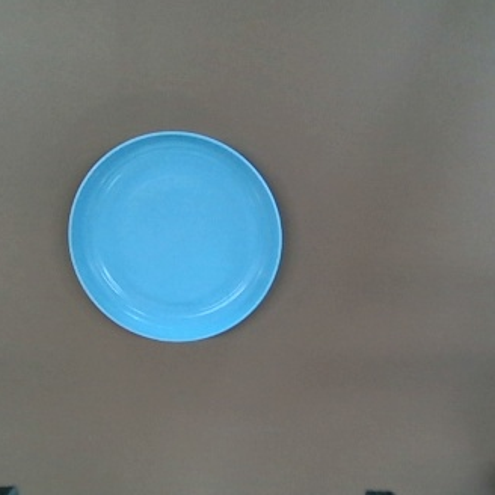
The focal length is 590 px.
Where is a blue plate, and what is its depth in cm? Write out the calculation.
Location: (174, 225)
Edge pixels: (70, 236), (281, 236)
Apparent size = 281 − 70 = 211 px
Physical size ≈ 20.2 cm
Distance = focal length × physical size ÷ apparent size = 590 × 20.2 ÷ 211 = 56.5 cm
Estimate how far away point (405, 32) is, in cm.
52.5
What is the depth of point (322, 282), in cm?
58.5
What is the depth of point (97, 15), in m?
0.520
